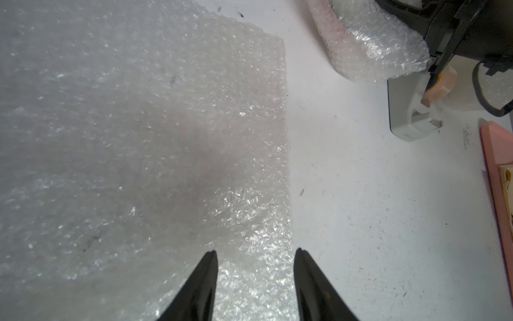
**Question:** Determine the displacement, expressed in the gripper frame, that brings the fingertips to the bubble wrap @ (x=376, y=50). I need it in centimetres. Roughly is fine.
**Answer:** 12 cm to the right, 10 cm up, 14 cm forward.

